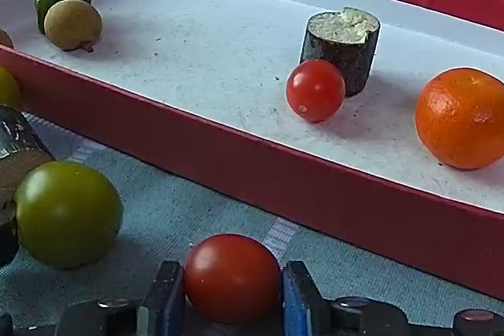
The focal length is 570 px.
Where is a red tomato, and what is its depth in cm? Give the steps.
Position in the image: (231, 277)
Edges: (232, 234), (232, 323)
Apparent size = 323 - 234 = 89 px
Real size: about 2.3 cm
Depth = focal length * real size / apparent size = 570 * 2.3 / 89 = 14.7 cm
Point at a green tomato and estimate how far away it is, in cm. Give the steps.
Position in the image: (71, 211)
Edges: (17, 215), (122, 215)
Apparent size = 122 - 17 = 105 px
Real size: about 3.3 cm
Depth = focal length * real size / apparent size = 570 * 3.3 / 105 = 17.9 cm
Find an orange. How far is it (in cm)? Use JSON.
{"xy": [467, 118], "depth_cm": 20.6}
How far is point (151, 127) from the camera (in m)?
0.206
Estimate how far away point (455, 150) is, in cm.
21.0
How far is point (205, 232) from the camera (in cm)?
19.5
